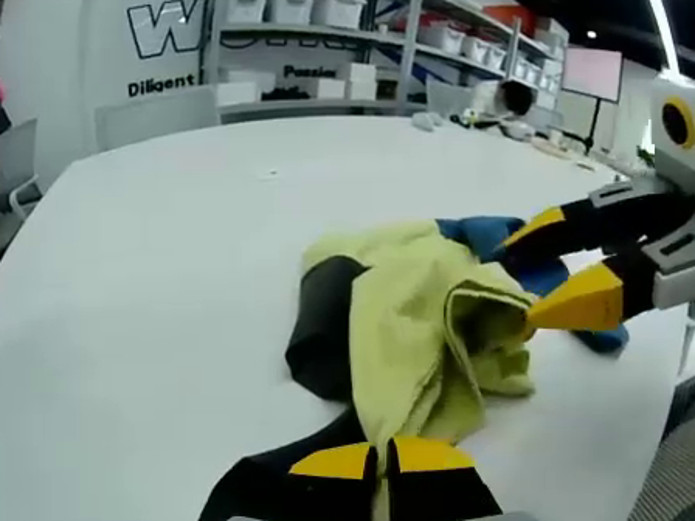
Can you measure point (x=376, y=79) to point (x=349, y=217), in millimeters? Return JSON.
=> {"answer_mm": 2454}
Can you measure point (x=512, y=380) to point (x=495, y=473), in millimeters? Return JSON.
=> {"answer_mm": 65}
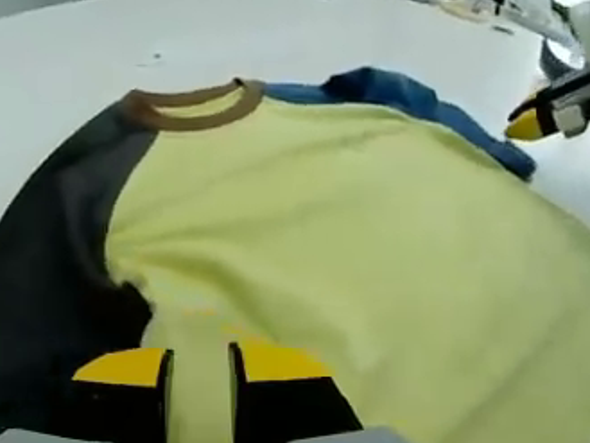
Can you measure point (x=237, y=273) to point (x=189, y=216), in millimeters? Return JSON.
=> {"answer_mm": 57}
Can you measure point (x=286, y=149) to point (x=357, y=178), in millimeters? Return JSON.
=> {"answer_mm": 62}
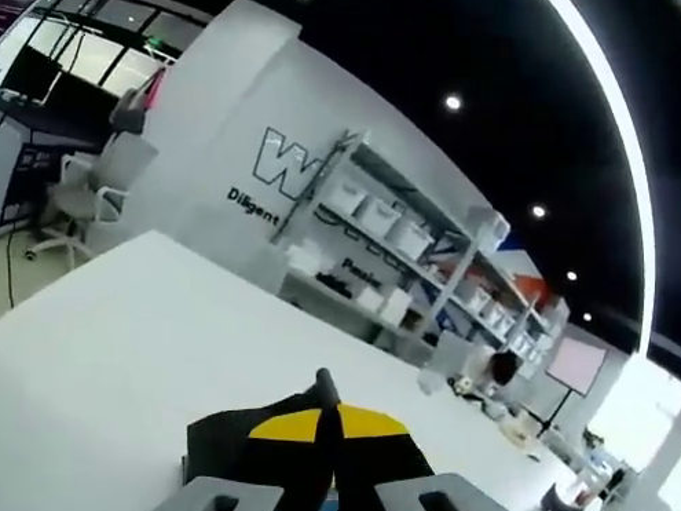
Can you measure point (x=179, y=178) to point (x=553, y=336), in millimeters? Return JSON.
=> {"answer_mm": 5805}
Can you measure point (x=487, y=412) to point (x=407, y=302), in millimeters? Return JSON.
=> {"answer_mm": 1514}
